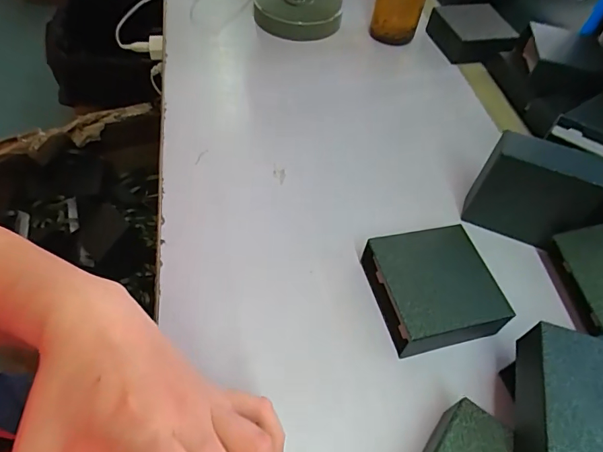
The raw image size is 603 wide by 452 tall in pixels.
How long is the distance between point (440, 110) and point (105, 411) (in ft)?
1.66

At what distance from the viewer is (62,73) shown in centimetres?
101.4

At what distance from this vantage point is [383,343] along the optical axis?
14.13 inches

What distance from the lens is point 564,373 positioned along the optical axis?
11.10 inches

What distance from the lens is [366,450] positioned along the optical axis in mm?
308

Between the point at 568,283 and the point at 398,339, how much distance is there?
18.4 centimetres

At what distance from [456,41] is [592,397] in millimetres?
513

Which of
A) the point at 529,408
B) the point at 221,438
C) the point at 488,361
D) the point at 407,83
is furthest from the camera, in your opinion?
the point at 407,83

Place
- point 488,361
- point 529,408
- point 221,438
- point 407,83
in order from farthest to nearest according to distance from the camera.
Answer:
point 407,83
point 488,361
point 529,408
point 221,438

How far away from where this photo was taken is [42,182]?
2.789ft

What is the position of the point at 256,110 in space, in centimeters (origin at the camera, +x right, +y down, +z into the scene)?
(-5.5, -14.2, 53.8)

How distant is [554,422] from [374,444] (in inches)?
4.59

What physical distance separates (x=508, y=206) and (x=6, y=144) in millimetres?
848

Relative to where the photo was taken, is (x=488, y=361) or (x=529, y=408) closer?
(x=529, y=408)

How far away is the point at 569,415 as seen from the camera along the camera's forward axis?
26.3cm

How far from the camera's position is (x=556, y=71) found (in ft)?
1.74

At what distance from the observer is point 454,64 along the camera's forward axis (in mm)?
609

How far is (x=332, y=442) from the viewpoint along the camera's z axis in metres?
0.32

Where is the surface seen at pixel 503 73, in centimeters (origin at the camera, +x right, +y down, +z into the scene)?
(28.5, -21.6, 62.4)

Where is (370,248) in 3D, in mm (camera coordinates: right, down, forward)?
(60, 19, 381)

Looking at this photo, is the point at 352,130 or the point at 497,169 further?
the point at 352,130

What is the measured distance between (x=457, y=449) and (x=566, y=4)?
2.624 ft

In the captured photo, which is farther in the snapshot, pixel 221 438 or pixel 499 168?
pixel 499 168
